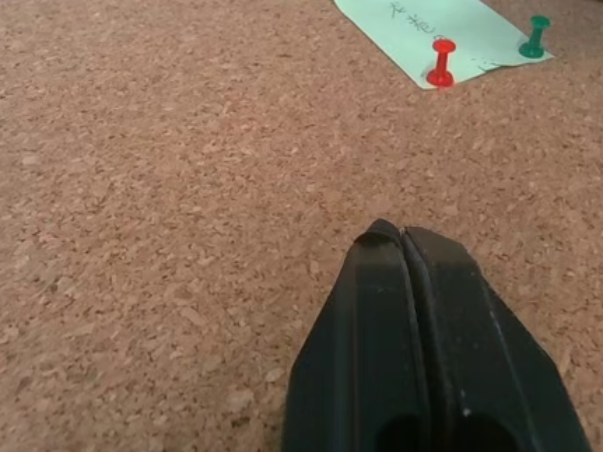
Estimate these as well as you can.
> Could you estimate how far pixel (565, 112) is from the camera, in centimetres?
~14.8 cm
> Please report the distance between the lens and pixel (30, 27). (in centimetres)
~19.1 cm
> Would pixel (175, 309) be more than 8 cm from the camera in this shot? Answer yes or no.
yes
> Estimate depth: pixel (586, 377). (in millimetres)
~94 mm
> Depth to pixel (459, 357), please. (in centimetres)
~6.4 cm
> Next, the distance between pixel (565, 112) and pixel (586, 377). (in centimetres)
~8.4 cm
